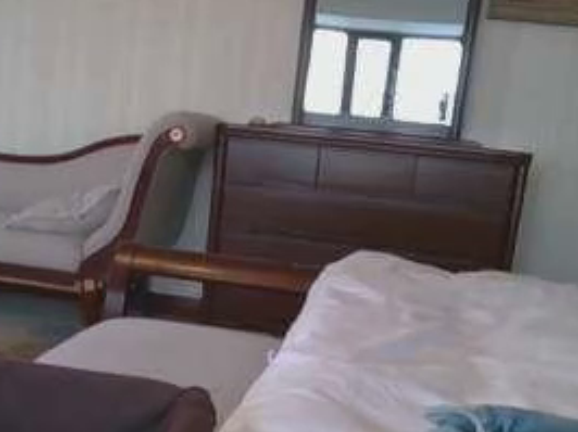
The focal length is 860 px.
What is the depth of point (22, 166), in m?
3.777
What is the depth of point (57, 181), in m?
3.715
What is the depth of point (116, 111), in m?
3.785
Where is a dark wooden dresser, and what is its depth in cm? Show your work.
Location: (309, 196)
Endpoints: (215, 187), (518, 215)
Apparent span = sqrt((518 - 215)^2 + (215 - 187)^2) = 304 px
Real span ≈ 113.3 cm
Depth = focal length * real span / apparent span = 860 * 113.3 / 304 = 320.5 cm
